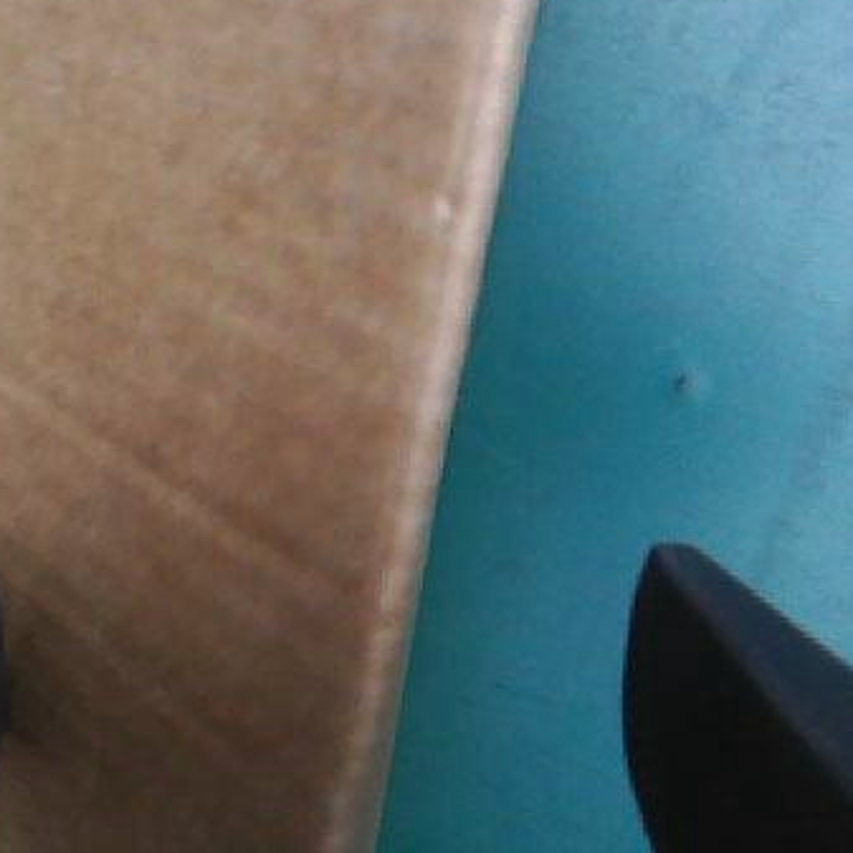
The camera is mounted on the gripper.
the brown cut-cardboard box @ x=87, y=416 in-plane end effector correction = Left: 2.2 cm, up: 1.8 cm
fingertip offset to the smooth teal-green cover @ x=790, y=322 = Right: 7.3 cm, up: 0.5 cm, forward: 7.2 cm
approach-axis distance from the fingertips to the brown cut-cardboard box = 1.1 cm
